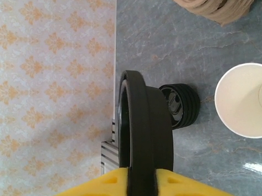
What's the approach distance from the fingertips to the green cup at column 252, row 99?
9.1 inches
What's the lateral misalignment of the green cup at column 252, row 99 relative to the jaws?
right 6.6 inches
